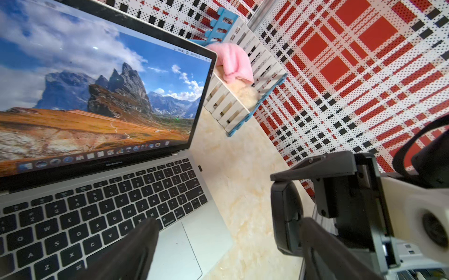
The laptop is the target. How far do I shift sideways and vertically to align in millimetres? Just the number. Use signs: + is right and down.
-146, -59
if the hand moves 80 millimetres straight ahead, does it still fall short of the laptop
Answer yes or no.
yes
